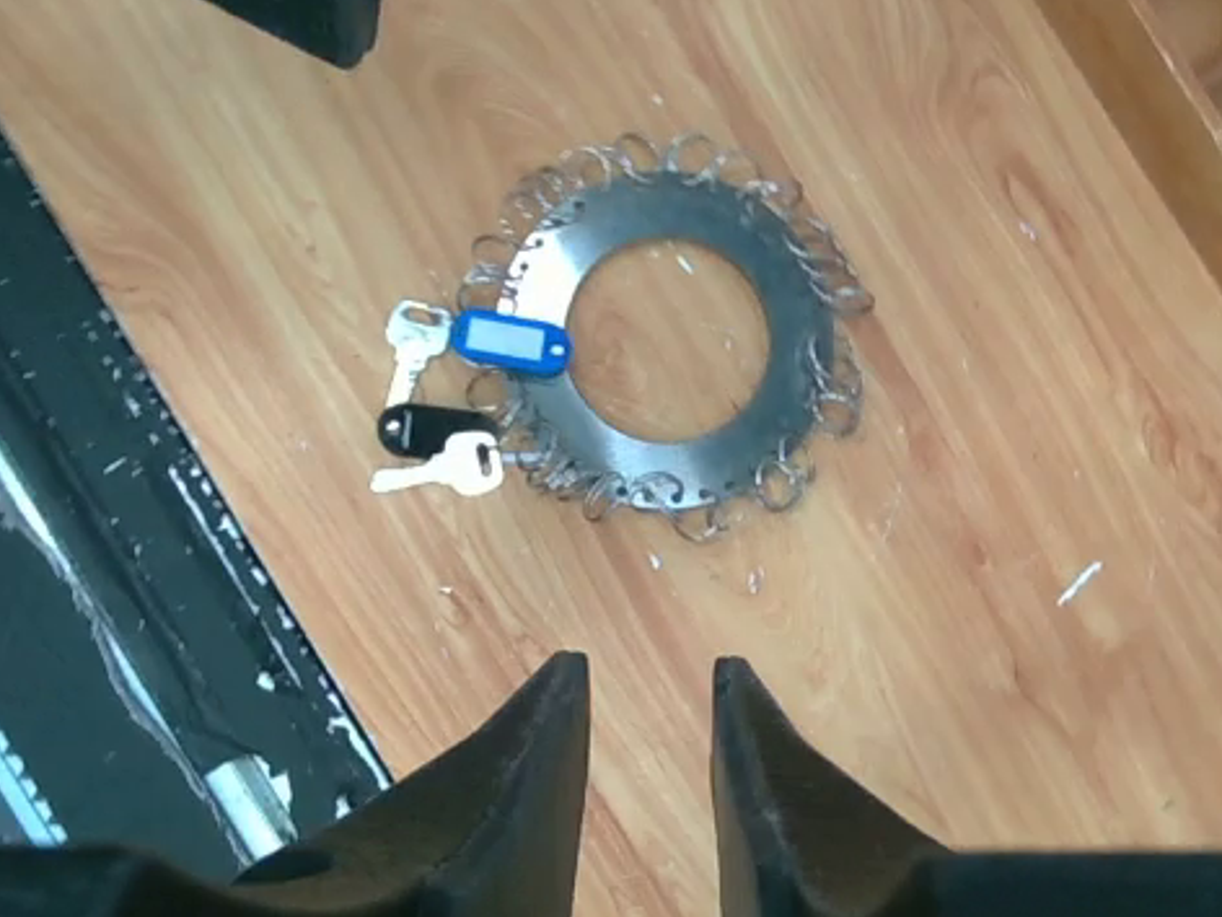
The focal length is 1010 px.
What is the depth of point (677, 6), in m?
0.425
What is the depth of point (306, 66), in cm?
40.9
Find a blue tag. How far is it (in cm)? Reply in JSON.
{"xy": [500, 340], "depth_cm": 40.3}
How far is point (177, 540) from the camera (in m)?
0.403
